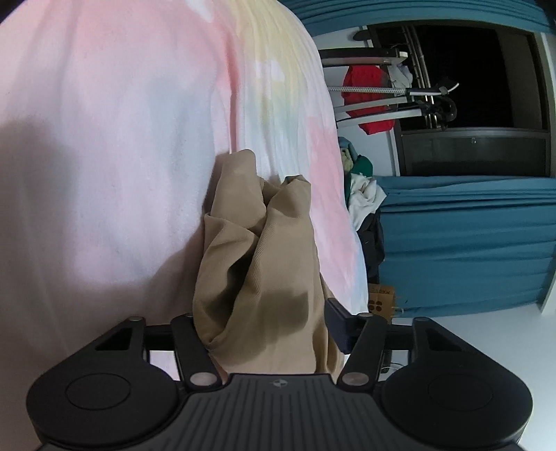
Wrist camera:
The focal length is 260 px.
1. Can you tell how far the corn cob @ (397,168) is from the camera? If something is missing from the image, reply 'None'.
None
2. Find the red cloth and give the pixel. If something is missing from the image, reply 'None'.
(363,76)
